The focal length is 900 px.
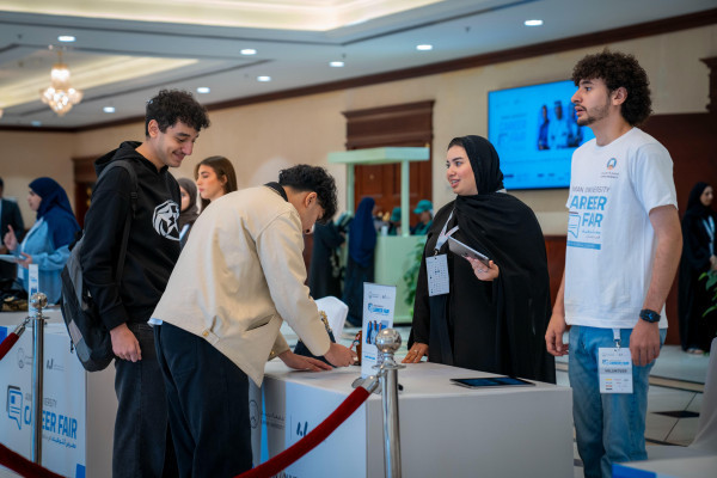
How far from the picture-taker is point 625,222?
258 cm

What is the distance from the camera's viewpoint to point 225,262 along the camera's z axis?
255 cm

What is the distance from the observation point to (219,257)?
8.34ft

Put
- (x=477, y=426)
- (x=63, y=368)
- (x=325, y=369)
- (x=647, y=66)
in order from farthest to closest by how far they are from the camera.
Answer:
(x=647, y=66)
(x=63, y=368)
(x=325, y=369)
(x=477, y=426)

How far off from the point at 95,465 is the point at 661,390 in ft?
13.6

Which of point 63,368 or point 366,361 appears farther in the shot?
point 63,368

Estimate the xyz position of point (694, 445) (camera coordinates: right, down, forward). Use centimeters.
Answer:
(101, 62, 271)

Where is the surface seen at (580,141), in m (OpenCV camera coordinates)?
(2.35, -1.03, 9.56)

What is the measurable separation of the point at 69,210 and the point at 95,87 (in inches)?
357

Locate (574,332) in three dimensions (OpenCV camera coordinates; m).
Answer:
(0.66, 0.29, 2.74)

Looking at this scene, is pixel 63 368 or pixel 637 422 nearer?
pixel 637 422

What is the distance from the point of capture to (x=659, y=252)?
2482 mm

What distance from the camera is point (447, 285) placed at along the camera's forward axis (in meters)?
3.23

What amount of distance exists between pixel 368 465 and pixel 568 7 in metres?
6.78

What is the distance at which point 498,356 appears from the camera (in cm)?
315

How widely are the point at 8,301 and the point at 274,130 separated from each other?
9.92 m

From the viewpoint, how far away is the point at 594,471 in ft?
9.06

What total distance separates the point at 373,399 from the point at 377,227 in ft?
29.7

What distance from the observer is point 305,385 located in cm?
262

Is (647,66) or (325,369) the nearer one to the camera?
(325,369)

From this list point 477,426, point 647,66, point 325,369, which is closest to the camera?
point 477,426

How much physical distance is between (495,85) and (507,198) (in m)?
7.74

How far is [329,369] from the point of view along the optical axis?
2.93 meters
